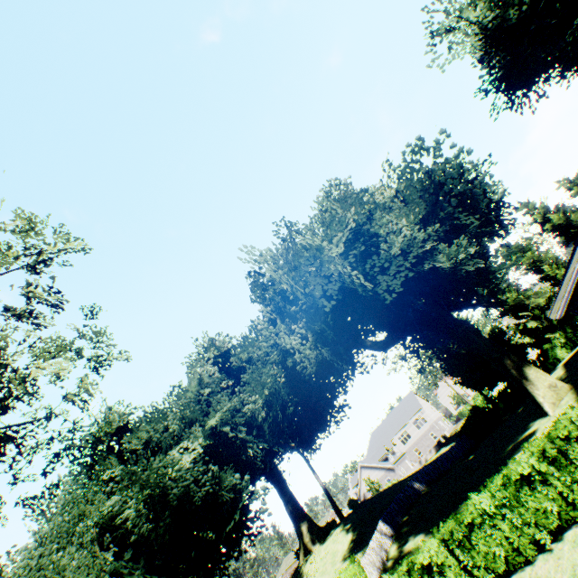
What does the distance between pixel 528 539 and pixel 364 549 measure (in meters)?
21.2

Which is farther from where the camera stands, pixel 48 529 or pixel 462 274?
pixel 48 529

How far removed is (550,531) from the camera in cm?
842

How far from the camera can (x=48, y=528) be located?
70.8ft

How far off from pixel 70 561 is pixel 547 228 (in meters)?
54.0

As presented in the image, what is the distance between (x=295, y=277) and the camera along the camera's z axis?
54.9 ft

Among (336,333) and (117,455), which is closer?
(336,333)

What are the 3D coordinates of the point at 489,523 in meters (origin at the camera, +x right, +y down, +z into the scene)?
(6.33, 7.39, 9.11)

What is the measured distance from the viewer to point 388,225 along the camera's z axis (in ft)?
61.4

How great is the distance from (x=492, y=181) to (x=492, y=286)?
923cm

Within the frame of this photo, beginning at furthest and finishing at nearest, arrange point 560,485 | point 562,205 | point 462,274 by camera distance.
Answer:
1. point 562,205
2. point 462,274
3. point 560,485

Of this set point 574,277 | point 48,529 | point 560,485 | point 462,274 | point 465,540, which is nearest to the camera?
point 560,485

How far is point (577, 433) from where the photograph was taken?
842 cm

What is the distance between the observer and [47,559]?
1969 centimetres

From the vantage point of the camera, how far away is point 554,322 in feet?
100

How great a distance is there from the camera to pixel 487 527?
29.9 feet

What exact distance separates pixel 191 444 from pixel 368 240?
2328cm

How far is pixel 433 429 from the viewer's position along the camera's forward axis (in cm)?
6222

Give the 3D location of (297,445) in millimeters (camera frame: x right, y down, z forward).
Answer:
(1059, 19332, 35656)

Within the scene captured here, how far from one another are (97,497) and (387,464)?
50604 mm

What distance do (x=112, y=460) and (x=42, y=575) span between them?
8144 mm

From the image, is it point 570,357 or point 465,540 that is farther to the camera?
point 570,357

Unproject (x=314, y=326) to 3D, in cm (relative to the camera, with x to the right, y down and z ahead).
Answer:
(202, 294, 2270)
